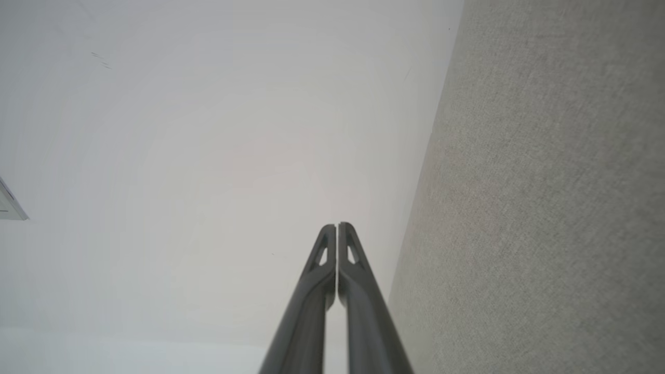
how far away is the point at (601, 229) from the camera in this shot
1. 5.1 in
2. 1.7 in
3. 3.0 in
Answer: 1.
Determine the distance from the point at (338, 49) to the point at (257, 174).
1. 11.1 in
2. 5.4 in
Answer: 1.
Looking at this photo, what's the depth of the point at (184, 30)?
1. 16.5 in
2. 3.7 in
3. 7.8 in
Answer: 1.
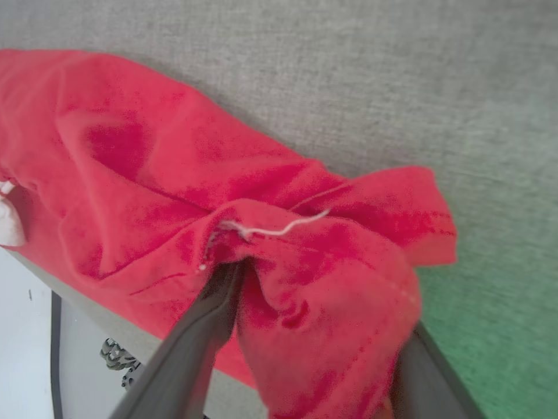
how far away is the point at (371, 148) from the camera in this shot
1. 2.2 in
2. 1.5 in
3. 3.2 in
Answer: 3.
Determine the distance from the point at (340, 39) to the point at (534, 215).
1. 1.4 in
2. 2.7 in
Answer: 2.
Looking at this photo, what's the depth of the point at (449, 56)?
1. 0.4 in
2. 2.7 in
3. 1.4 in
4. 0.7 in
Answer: 2.
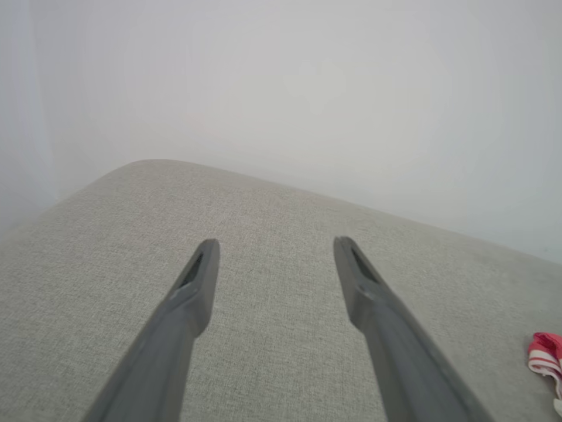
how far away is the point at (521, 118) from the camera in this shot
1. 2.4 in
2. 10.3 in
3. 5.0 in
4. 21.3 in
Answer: 4.
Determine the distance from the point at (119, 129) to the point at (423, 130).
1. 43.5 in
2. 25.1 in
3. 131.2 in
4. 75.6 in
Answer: 2.
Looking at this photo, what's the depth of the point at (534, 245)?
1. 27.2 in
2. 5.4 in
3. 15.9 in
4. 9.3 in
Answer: 1.
